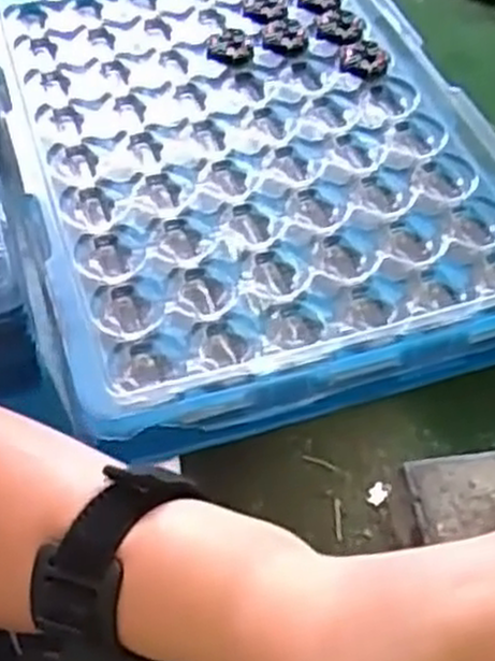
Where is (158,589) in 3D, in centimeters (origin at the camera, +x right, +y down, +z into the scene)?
(-2.8, 8.2, 26.7)

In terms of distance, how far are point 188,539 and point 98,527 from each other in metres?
0.032

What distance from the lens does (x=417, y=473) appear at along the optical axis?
0.349 metres

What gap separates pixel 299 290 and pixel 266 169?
9.7 cm

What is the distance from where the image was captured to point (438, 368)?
42.5cm

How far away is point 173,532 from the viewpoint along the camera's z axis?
0.273m

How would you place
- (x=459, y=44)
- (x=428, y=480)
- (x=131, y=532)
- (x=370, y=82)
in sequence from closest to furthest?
(x=131, y=532)
(x=428, y=480)
(x=370, y=82)
(x=459, y=44)

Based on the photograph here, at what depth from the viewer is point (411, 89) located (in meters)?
0.532

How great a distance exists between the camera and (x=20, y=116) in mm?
495

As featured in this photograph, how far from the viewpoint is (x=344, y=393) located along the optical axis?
41.4 centimetres

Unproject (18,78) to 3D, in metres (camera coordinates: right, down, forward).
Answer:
(-0.144, -0.158, 0.517)

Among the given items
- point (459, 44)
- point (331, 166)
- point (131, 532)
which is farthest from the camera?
point (459, 44)

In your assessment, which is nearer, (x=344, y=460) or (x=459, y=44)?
(x=344, y=460)

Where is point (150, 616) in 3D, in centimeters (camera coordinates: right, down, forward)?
(-3.1, 9.1, 26.8)

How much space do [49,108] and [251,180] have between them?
140 mm

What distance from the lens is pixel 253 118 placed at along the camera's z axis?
52.0cm

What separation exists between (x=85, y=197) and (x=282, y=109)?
5.65 inches

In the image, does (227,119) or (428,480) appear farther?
(227,119)

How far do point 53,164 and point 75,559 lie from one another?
27.1 centimetres

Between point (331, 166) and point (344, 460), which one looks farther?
point (331, 166)

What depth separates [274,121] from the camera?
0.521m

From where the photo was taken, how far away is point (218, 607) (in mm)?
255
